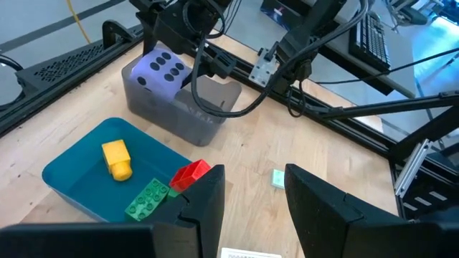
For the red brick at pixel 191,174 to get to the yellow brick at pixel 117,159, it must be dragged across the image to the left.
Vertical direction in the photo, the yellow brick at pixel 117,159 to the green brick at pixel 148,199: down.
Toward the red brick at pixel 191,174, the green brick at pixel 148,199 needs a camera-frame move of 67 millimeters to the right, 42 millimeters up and 29 millimeters back.
